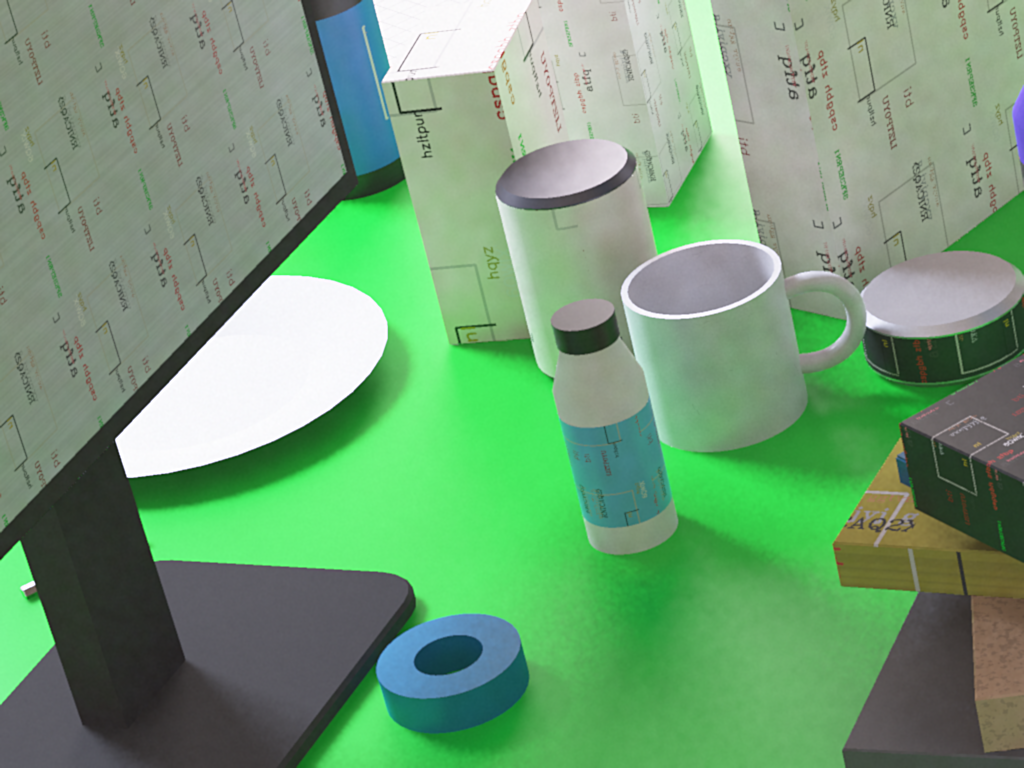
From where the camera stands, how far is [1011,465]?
4.263ft

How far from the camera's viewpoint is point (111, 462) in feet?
4.87

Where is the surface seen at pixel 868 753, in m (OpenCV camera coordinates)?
(0.144, 0.150, 1.337)

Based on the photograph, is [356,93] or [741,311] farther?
[356,93]

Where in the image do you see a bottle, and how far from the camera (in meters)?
(610, 432), 1.528 meters

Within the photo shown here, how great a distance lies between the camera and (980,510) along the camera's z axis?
132.4 cm

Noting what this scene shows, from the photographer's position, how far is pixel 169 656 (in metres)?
1.53

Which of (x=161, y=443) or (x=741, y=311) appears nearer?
(x=741, y=311)

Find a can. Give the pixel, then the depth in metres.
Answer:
(944, 319), 1.619 metres

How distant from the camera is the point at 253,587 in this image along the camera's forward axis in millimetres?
1589

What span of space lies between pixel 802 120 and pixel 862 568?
0.35 meters

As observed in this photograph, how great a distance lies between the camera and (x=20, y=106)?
140.1 centimetres

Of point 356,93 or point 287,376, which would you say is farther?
point 356,93

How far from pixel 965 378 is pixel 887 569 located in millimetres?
266

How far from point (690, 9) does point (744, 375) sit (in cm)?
57.5

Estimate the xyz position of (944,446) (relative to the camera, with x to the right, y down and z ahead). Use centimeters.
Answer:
(17.4, 2.5, 132.6)

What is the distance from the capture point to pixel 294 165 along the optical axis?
1602 mm

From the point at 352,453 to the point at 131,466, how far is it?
0.12 m

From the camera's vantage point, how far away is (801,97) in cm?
165.5
